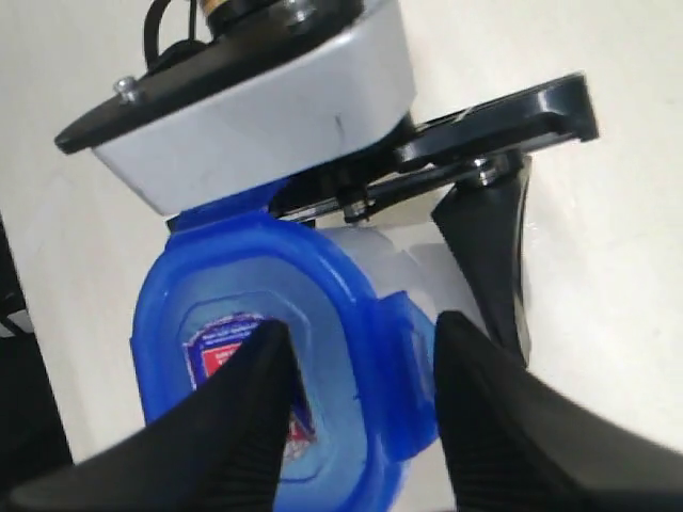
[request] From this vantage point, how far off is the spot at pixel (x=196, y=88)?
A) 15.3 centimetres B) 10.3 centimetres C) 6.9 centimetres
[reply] B)
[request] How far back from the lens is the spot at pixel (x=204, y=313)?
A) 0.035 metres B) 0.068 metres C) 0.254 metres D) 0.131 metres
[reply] D)
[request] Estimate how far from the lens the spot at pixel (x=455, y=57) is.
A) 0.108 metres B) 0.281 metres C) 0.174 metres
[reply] B)
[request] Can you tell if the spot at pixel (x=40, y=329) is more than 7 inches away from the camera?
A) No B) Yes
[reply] B)
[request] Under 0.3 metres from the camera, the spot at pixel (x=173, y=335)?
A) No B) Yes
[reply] B)
